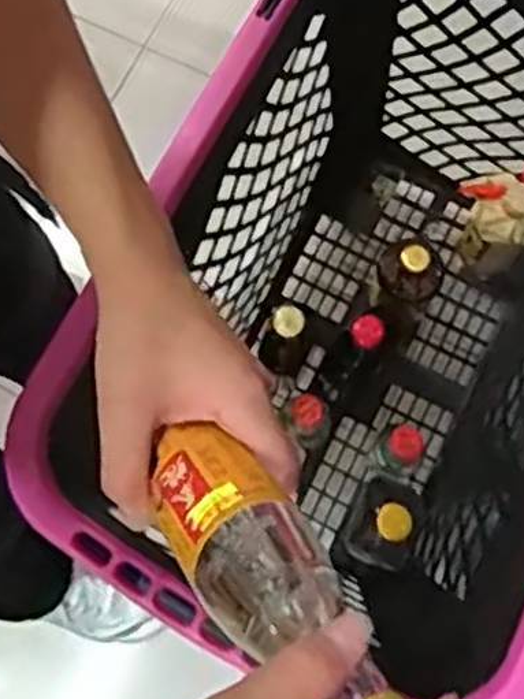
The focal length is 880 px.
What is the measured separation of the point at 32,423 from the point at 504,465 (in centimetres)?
57.4

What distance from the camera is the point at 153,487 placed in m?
0.416

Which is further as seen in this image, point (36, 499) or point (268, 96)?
point (268, 96)

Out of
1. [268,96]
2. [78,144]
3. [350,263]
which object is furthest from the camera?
[350,263]

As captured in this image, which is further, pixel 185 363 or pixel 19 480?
pixel 19 480

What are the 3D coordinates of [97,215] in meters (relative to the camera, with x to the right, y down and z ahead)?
(-0.077, -0.064, 0.413)

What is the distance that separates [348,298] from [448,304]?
0.392ft

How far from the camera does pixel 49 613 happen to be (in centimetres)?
120.0

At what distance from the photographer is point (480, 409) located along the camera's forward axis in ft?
3.299

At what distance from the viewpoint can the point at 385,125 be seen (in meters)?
0.975

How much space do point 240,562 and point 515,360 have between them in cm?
72.5

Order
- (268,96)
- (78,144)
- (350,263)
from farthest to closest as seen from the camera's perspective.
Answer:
1. (350,263)
2. (268,96)
3. (78,144)

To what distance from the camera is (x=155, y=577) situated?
0.591 meters

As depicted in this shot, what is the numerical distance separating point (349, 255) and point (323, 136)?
0.609 feet

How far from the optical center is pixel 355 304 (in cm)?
105.7

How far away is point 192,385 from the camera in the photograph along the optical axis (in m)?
0.413

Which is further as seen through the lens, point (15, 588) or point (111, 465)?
point (15, 588)

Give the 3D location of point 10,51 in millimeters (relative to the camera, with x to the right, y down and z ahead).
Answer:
(-116, -137, 394)

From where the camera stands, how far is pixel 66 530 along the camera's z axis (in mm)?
593

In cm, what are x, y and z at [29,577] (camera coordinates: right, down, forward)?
(-28.1, 27.1, 113.4)

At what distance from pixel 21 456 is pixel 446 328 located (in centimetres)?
58.7

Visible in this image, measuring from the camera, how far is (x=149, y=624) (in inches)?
49.53

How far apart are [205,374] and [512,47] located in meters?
0.516
